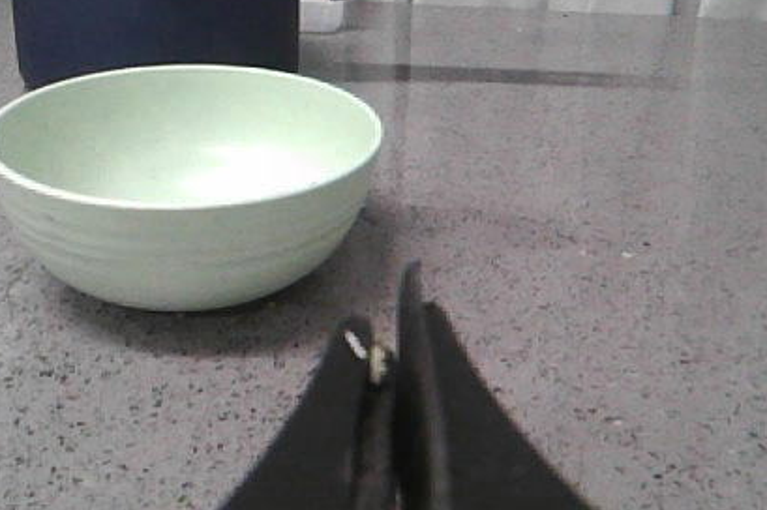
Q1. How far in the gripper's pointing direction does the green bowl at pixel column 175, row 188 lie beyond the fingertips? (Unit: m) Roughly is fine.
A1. 0.24

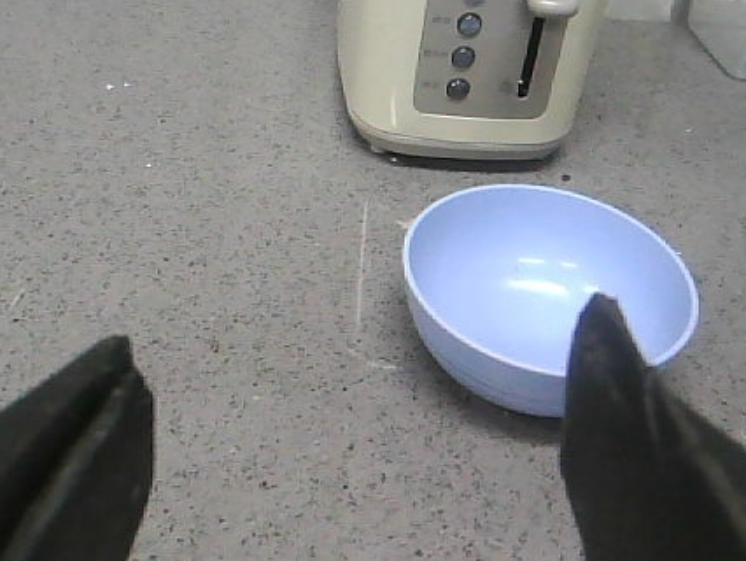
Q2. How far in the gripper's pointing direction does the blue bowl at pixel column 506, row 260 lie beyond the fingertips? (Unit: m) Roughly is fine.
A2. 0.32

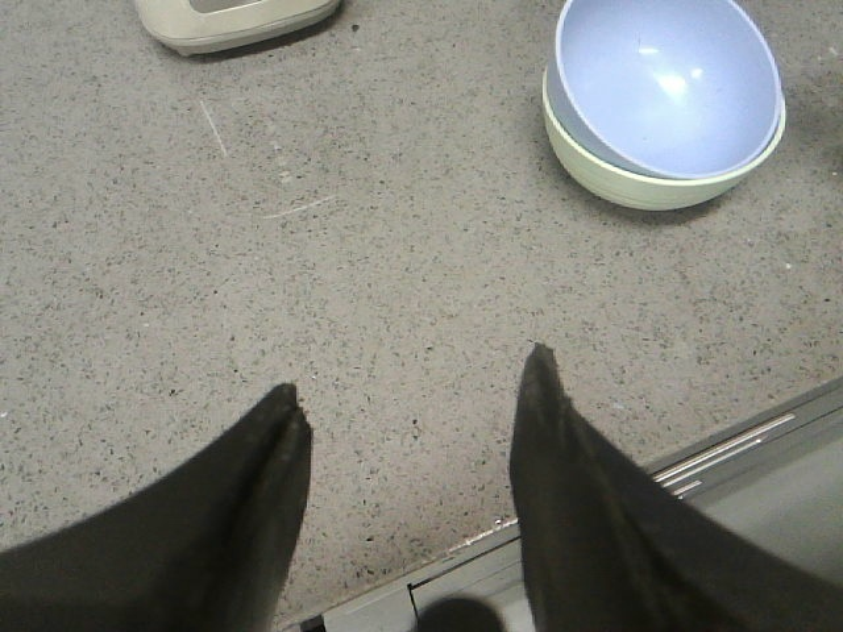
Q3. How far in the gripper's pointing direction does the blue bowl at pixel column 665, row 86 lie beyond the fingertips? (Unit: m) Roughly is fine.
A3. 0.33

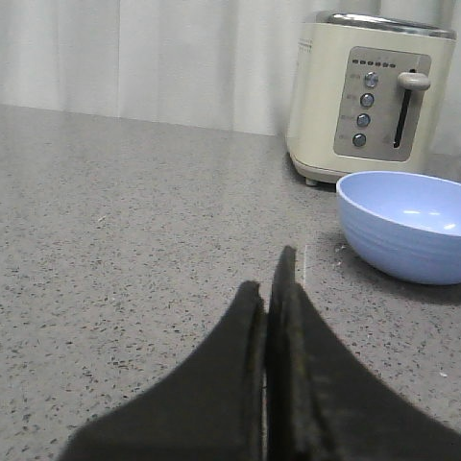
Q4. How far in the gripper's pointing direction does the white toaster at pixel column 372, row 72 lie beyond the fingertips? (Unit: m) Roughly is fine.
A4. 0.39

